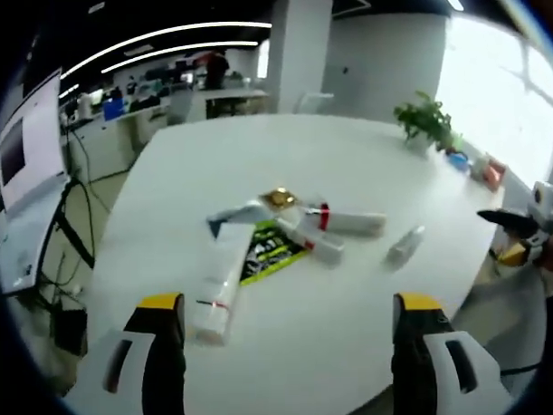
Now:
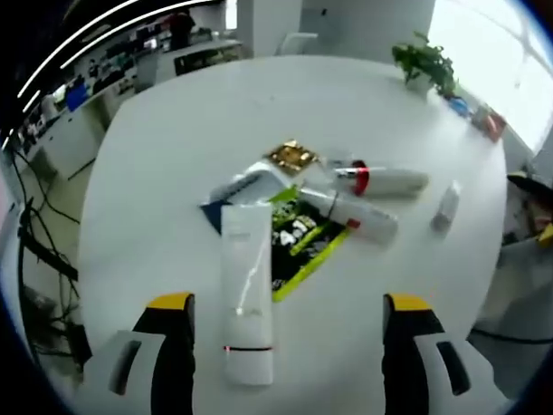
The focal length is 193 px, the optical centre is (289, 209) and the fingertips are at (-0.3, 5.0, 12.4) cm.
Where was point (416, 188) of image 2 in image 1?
[375, 228]
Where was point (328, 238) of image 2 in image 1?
[290, 254]
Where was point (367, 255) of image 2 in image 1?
[316, 271]
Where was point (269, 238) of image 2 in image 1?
[247, 249]
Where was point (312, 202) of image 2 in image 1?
[282, 228]
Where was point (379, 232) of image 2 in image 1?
[326, 254]
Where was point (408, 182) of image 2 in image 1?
[366, 222]
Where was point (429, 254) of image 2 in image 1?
[376, 278]
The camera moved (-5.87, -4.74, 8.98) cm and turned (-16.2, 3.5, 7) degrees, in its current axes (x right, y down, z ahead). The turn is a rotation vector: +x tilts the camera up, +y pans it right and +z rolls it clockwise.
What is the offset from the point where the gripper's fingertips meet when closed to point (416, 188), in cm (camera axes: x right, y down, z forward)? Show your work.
In image 1: (375, 228)
Lens distortion: too large to triangulate
Depth ≈ 24.8 cm
Right of the camera ≈ 19.5 cm
Down from the camera ≈ -3.1 cm
Offset = (right, down, depth) − fingertips = (19.5, -3.1, 24.8) − (-0.3, 5.0, 12.4) = (19.8, -8.1, 12.4) cm
Would closing now pinch that exact spot? no
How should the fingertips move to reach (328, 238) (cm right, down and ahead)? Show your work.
In image 1: (290, 254)
Lens distortion: small
Corrected for the turn = (290, 254) rotated by (16.2, -3.5, -7) degrees = (280, 199)
Disparity in x = 280 − 328 = -48 px
Pixels from centre = 280 − 289 = -9 px
Depth = (focal length × move right − pixels from centre × move ahead) ÷ disparity = (193 × (-5.87) − (-9) × 8.98) ÷ (-48) = (-1132.91 − (-80.82)) ÷ (-48) = -1052.09 ÷ (-48) = 21.9 cm
Right of the camera ≈ 4.6 cm
Down from the camera ≈ 3.4 cm
Offset = (right, down, depth) − fingertips = (4.6, 3.4, 21.9) − (-0.3, 5.0, 12.4) = (4.9, -1.6, 9.5) cm
Would closing now pinch that exact spot? no
